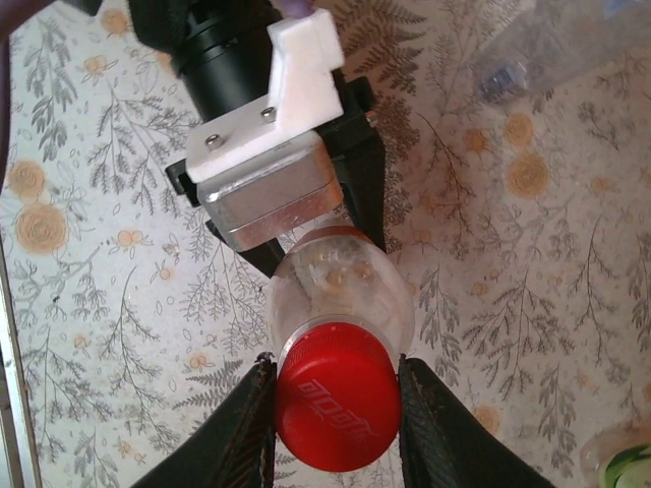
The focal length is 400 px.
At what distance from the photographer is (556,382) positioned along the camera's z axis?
1.166 feet

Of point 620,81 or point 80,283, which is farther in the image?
point 620,81

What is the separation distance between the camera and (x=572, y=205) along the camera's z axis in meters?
0.347

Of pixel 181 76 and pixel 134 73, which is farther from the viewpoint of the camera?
pixel 134 73

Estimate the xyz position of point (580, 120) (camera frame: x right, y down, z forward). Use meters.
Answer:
(0.221, -0.111, 0.343)

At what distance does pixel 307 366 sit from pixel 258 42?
0.487ft

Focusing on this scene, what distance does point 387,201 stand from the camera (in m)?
0.334

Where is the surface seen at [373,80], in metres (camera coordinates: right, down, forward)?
(0.039, -0.138, 0.327)

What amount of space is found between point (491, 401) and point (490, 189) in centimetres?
18.8

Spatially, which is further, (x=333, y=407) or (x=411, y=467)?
(x=333, y=407)

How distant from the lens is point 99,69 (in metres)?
0.310

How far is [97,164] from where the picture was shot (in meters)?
0.314

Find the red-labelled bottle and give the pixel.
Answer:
(340, 294)

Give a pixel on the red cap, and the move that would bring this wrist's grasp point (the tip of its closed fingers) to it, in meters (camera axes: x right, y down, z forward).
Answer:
[335, 408], offset (0.000, 0.002, -0.013)

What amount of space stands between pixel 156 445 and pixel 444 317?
26.8cm

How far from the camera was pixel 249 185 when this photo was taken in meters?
0.117

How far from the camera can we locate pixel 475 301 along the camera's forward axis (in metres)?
0.345

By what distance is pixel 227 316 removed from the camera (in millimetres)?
329

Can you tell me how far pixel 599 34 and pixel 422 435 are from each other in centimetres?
24.9
